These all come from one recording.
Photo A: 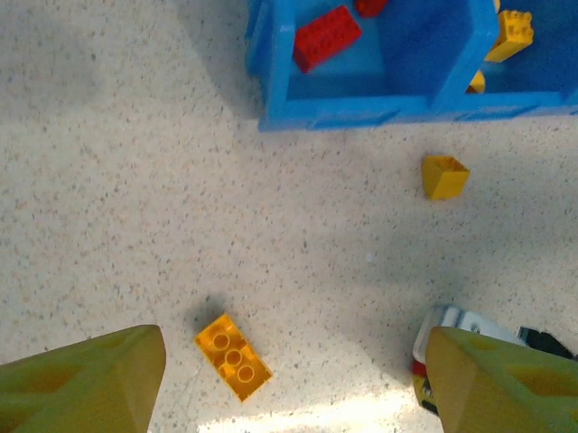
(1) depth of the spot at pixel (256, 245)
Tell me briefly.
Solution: The depth is 30.3 cm.
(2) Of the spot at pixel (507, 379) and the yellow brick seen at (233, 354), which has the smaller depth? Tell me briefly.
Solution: The spot at pixel (507, 379) is the nearer one.
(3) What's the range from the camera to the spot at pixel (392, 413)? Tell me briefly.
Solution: Close to 32.3 cm.
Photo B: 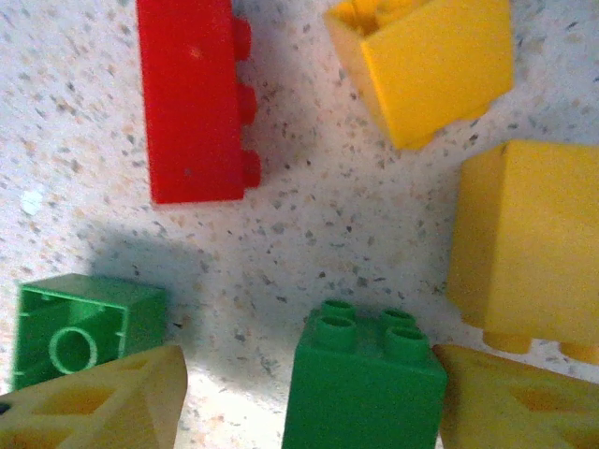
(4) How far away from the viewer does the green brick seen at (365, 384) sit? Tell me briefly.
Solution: 7.5 cm from the camera.
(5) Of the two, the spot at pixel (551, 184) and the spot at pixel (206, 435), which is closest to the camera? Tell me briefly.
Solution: The spot at pixel (551, 184) is the nearer one.
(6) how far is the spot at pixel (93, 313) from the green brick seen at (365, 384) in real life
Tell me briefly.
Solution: 8.6 cm
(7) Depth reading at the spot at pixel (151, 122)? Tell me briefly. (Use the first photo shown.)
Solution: 28.8 cm.
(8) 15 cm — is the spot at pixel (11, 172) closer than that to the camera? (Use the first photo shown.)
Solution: no
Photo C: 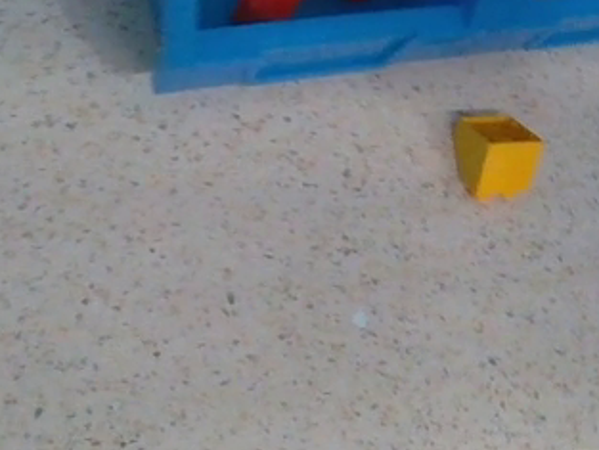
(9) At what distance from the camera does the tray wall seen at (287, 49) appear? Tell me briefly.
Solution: 31.1 cm from the camera.
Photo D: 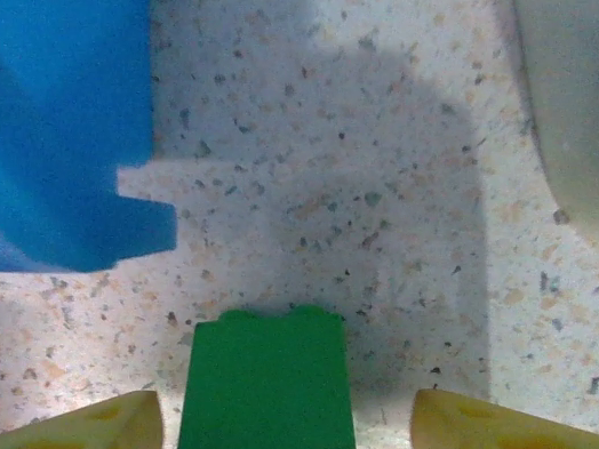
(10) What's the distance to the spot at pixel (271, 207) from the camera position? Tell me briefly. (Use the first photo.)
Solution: 30.9 cm or so.
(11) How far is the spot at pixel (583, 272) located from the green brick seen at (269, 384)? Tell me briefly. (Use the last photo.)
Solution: Close to 7.5 cm.
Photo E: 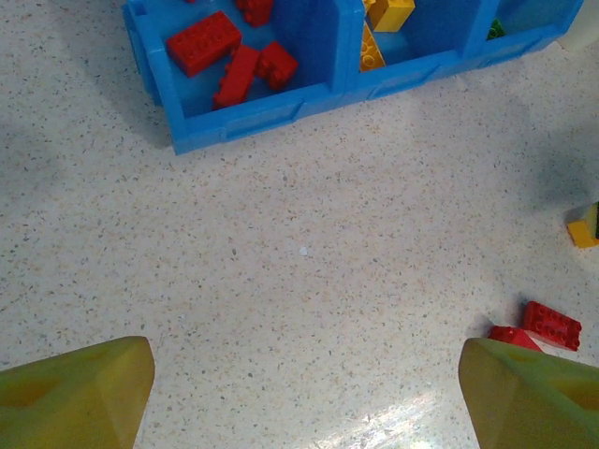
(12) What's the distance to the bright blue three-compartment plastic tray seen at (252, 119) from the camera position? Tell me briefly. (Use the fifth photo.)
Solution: 30.6 cm or so.
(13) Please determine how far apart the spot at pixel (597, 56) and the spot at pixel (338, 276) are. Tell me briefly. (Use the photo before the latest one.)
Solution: About 6.3 cm, straight-line.
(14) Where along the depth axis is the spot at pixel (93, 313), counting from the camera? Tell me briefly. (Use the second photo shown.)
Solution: 11.3 cm or so.
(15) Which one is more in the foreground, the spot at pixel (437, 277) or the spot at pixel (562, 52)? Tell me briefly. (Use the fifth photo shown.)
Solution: Closer: the spot at pixel (437, 277)
